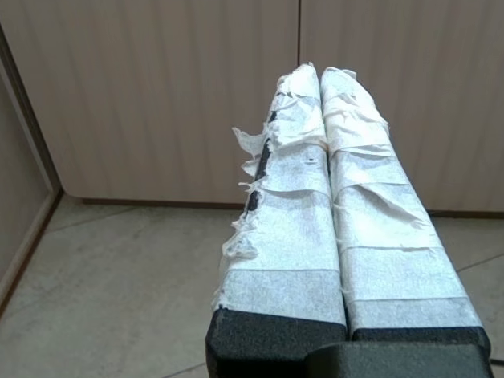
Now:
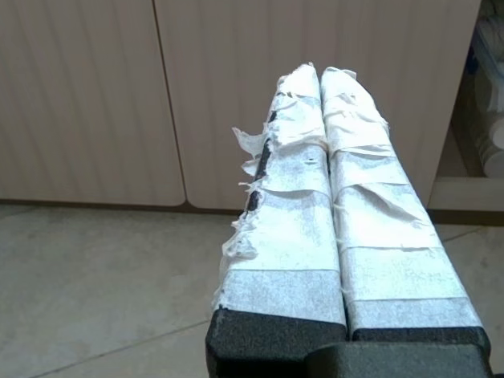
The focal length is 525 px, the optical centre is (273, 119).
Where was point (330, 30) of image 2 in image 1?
[471, 28]
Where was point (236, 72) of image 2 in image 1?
[369, 71]
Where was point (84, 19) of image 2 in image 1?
[225, 18]
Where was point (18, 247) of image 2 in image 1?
[125, 247]
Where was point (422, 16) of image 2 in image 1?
out of view
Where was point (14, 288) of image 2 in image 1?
[129, 288]
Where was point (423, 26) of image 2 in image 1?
out of view
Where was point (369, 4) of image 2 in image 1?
out of view
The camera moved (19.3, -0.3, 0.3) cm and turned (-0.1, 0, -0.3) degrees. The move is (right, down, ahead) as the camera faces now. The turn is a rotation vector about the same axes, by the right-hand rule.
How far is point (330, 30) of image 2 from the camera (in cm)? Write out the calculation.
Match in image 1: (471, 28)
Lens distortion: small
With the camera's turn undone = (471, 28) rotated by (0.1, 0, 0.3) degrees = (472, 28)
Disparity in x = 472 - 330 = 142 px
Pixels from centre = 472 - 273 = 199 px
Depth = (focal length * move right - pixels from centre * move ahead) / disparity = (525 * 19.3 - 199 * 0.3) / 142 = (10132.5 - 59.7) / 142 = 10072.8 / 142 = 70.9 cm
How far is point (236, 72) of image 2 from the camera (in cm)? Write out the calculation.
Match in image 1: (369, 71)
Lens distortion: small
With the camera's turn undone = (369, 71) rotated by (0.1, 0, 0.3) degrees = (369, 71)
Disparity in x = 369 - 236 = 133 px
Pixels from centre = 369 - 273 = 96 px
Depth = (focal length * move right - pixels from centre * move ahead) / disparity = (525 * 19.3 - 96 * 0.3) / 133 = (10132.5 - 28.8) / 133 = 10103.7 / 133 = 76.0 cm
